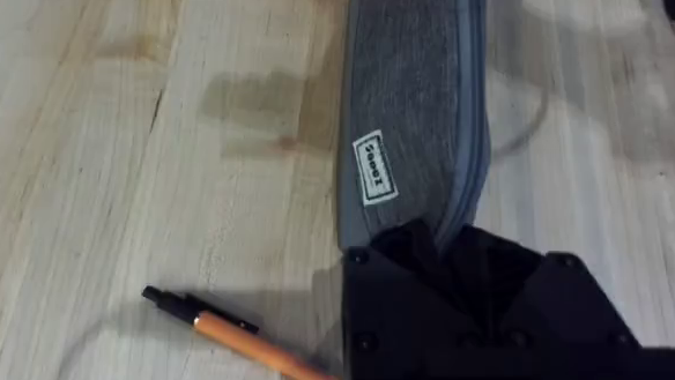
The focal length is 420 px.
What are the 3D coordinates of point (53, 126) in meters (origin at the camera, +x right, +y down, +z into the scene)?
(-0.172, -0.038, 0.254)

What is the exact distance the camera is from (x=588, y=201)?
0.284m

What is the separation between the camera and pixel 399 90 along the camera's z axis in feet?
0.711

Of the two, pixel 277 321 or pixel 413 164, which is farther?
pixel 277 321

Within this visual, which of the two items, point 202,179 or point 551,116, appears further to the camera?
point 551,116

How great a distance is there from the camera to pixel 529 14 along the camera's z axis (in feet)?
1.099

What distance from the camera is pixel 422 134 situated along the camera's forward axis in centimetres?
19.7

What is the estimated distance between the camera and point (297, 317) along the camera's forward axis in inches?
9.23

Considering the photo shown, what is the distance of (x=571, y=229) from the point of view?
27.6 cm

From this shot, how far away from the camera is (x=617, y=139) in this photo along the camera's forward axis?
30.5cm

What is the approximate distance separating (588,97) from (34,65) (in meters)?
0.381

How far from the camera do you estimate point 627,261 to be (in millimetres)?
273

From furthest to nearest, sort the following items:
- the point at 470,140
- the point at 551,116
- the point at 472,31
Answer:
the point at 551,116
the point at 472,31
the point at 470,140

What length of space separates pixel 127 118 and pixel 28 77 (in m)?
0.068

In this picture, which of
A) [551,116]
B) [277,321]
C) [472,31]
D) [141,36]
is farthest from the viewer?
[551,116]

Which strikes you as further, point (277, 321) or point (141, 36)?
point (141, 36)

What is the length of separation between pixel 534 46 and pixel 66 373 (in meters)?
0.370

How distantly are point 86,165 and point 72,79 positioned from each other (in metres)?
0.061

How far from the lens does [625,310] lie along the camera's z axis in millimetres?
261

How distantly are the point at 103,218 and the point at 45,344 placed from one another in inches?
2.76

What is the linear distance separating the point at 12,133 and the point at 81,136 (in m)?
0.039

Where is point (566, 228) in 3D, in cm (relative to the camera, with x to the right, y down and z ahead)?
(15.0, 2.5, 27.5)

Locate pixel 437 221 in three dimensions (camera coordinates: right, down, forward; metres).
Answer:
(0.047, 0.015, 0.199)
